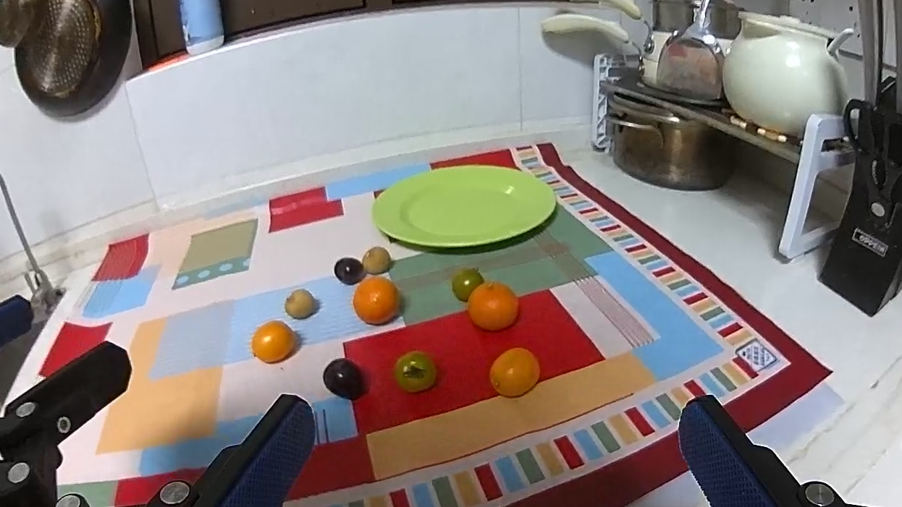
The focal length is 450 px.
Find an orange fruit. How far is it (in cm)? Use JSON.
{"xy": [375, 298], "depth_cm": 35.9}
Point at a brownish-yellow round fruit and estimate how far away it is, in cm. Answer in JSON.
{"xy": [516, 369], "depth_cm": 29.4}
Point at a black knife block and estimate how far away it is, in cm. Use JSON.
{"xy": [874, 255], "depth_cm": 32.7}
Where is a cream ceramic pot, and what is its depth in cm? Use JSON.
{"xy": [781, 69], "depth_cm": 36.1}
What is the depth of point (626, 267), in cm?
43.4
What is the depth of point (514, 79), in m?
0.65
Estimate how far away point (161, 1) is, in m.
0.43
